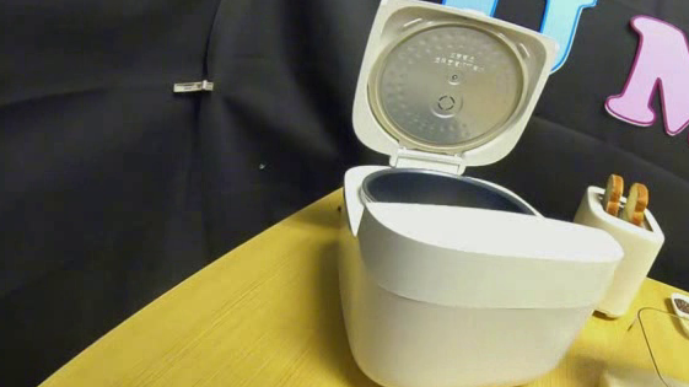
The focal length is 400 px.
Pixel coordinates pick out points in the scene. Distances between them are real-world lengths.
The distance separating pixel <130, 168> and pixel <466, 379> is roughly 0.786 m.
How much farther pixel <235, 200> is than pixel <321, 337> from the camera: 0.543 m.
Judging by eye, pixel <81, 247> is 0.688 m from the camera.
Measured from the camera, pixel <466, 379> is 0.284 m away.
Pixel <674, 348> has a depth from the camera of 0.379 m.
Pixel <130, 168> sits 0.766 m from the camera.
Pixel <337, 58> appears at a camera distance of 0.812 m.
